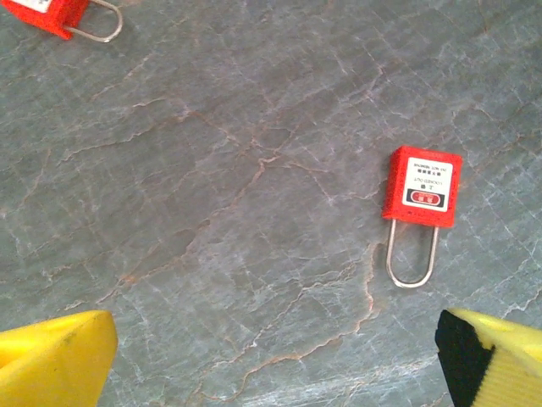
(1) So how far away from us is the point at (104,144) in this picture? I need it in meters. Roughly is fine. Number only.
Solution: 0.24
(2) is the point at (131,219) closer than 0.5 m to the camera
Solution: Yes
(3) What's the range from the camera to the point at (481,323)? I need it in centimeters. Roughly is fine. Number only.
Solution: 8
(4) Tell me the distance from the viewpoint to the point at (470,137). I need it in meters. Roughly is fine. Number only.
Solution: 0.22
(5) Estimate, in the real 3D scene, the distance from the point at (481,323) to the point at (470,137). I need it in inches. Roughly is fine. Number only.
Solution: 7
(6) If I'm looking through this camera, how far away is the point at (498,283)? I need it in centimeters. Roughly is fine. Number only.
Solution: 21
